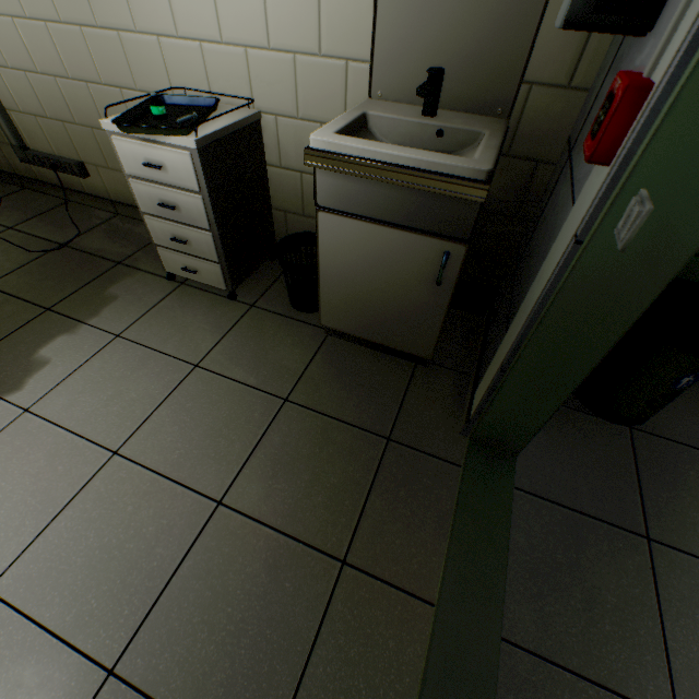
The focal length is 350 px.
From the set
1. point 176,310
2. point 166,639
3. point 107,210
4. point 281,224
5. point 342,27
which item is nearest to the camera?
point 166,639

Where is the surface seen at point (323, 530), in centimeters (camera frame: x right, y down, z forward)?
(-9, 65, 125)

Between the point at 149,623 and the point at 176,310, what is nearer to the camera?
the point at 149,623

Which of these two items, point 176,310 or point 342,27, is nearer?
point 342,27

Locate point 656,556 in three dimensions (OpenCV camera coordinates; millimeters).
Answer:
(1093, 736, 1242)

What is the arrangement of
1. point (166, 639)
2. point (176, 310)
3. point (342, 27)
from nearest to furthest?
point (166, 639) < point (342, 27) < point (176, 310)

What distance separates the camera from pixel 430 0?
1.25 meters

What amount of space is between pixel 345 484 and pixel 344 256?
0.92 meters

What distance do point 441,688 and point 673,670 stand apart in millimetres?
709

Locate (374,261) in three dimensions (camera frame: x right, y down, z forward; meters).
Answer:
(0.10, -0.36, 1.42)

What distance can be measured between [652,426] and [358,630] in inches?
61.1

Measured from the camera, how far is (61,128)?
234 cm

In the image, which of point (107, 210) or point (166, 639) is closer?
point (166, 639)

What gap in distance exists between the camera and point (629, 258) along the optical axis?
792mm

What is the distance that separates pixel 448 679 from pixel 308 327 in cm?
152

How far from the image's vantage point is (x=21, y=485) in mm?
1313

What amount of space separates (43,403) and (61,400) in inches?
2.9

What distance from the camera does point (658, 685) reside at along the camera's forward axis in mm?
1014

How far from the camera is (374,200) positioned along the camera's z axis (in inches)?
48.8

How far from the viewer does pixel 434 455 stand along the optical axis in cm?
146

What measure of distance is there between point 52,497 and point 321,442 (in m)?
1.01

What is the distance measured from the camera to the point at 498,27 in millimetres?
1237

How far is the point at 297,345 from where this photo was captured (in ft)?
6.08
